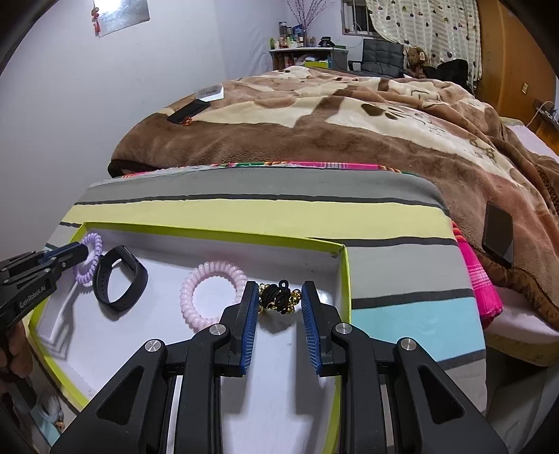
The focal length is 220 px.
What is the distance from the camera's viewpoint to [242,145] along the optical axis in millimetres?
412

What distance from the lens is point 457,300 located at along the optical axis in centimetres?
11.3

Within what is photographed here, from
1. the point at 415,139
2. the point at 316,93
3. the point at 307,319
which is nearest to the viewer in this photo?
the point at 307,319

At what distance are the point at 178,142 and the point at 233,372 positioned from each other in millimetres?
581

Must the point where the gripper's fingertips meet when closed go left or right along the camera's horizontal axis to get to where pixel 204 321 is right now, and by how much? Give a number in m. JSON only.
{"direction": "left", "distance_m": 0.048}

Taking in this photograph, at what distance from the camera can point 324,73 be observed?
1.055 m

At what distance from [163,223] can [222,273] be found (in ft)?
0.331

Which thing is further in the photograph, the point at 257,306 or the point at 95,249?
the point at 95,249

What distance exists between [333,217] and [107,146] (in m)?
1.531

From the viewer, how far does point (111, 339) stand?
11.9cm

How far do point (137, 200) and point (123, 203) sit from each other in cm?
3.1

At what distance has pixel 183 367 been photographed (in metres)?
0.061

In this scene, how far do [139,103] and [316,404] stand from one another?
168.2 cm

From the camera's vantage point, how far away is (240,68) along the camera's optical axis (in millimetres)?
1578

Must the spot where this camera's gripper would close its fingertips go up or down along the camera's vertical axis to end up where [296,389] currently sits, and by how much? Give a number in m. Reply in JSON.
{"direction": "down", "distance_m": 0.052}

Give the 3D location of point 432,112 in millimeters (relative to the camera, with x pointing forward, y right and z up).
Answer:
(553, 579, 457)

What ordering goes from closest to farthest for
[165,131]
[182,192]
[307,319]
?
[307,319]
[182,192]
[165,131]

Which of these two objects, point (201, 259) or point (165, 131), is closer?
point (201, 259)

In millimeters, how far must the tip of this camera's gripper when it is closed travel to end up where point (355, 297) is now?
51

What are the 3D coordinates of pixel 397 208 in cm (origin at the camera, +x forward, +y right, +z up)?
(18.1, 11.3, 2.5)

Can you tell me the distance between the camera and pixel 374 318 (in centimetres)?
12.1

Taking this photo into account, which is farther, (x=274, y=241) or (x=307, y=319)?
(x=274, y=241)

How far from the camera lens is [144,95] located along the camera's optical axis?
103.0cm

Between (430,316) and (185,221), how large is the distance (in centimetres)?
22.4

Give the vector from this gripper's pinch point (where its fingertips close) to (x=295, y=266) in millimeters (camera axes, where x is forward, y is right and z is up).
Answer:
(14, 10, 15)

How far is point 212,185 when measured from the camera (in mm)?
228

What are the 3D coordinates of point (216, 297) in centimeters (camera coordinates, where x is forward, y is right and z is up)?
(14.0, -4.3, -4.4)
